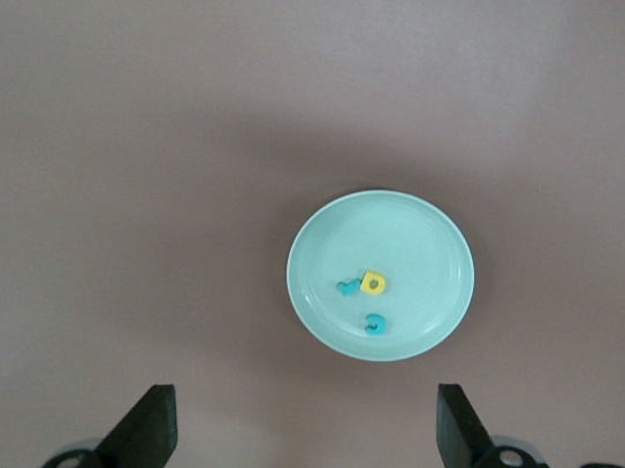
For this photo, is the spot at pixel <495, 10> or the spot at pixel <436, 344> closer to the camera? spot at pixel <495, 10>
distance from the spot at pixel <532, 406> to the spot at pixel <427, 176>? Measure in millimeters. 312
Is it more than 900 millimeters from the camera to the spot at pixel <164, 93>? nope
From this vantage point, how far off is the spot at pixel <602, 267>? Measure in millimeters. 454
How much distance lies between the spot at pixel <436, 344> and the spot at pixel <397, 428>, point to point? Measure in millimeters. 152
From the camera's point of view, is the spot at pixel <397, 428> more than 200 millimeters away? yep
